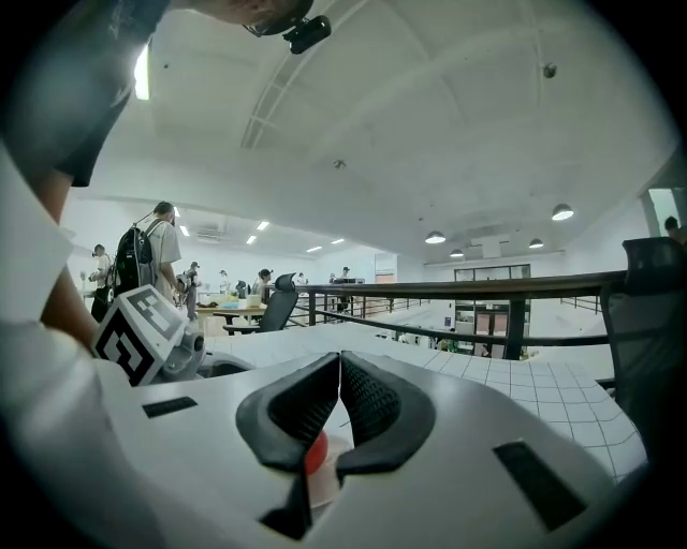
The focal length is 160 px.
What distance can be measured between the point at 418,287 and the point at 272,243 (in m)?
5.618

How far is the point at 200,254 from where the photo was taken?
4537mm

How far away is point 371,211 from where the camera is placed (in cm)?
403.4

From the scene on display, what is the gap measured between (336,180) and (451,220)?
380.9cm

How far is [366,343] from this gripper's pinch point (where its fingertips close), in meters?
0.628

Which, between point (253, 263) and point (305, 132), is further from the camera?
point (253, 263)

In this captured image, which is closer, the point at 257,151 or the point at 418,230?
the point at 257,151

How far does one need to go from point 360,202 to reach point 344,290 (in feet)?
10.651

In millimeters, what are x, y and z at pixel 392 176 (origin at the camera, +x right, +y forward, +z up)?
(1079, 3207, 2099)

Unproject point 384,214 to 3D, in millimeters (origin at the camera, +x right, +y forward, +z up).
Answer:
(1148, 4292, 1565)

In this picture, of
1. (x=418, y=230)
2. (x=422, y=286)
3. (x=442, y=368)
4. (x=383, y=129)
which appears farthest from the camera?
(x=418, y=230)

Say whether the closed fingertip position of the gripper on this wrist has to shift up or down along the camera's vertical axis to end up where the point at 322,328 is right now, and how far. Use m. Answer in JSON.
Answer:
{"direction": "down", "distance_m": 0.284}

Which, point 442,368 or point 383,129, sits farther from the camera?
point 383,129

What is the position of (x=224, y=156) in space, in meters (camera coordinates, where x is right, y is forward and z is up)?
(-2.009, 2.041, 1.961)

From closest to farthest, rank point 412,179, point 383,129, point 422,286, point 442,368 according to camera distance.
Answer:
point 442,368, point 422,286, point 383,129, point 412,179

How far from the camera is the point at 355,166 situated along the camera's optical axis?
9.953ft

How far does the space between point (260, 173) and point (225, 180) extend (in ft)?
2.016

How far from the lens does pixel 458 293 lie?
0.588 m

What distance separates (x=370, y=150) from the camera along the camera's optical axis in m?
2.611

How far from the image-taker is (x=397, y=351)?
22.22 inches

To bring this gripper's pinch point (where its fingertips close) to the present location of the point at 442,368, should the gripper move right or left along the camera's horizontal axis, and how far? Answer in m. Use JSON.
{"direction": "right", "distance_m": 0.302}

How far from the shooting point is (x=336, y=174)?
3265mm

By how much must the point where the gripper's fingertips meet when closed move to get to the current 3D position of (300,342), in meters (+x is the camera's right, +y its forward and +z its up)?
(-0.185, 0.565, -0.263)

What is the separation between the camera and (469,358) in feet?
1.386

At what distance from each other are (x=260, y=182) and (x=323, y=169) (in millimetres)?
1359

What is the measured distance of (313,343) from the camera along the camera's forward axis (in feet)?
2.177

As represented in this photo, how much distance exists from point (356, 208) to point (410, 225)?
2255mm
